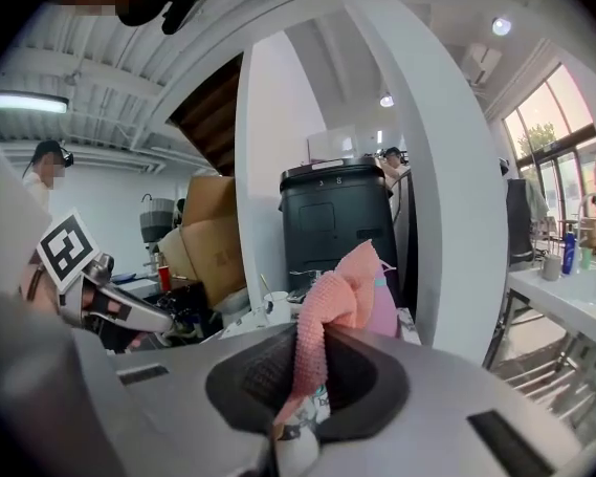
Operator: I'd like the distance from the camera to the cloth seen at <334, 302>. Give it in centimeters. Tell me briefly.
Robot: Looks like 9.5 cm.
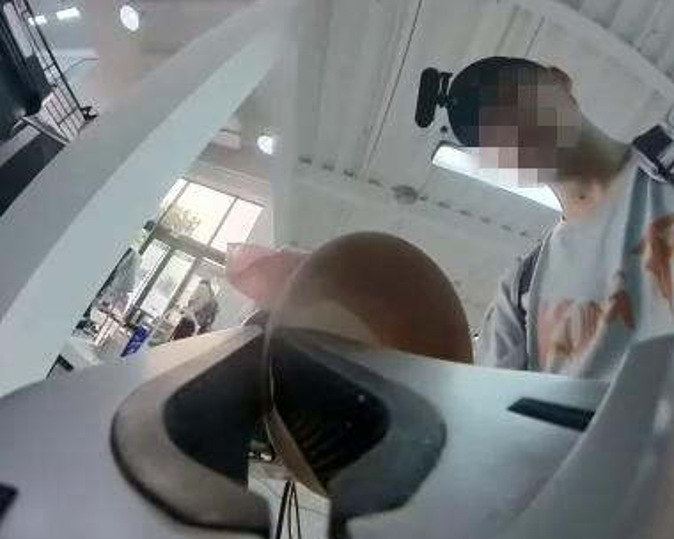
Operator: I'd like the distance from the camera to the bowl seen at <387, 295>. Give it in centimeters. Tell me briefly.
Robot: Looks like 15.6 cm.
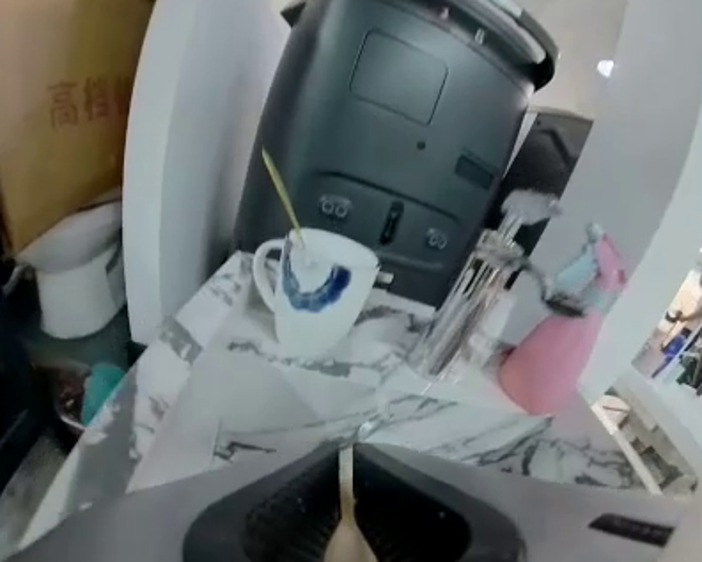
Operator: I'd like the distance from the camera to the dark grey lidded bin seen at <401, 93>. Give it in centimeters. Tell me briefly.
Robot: Looks like 41.9 cm.
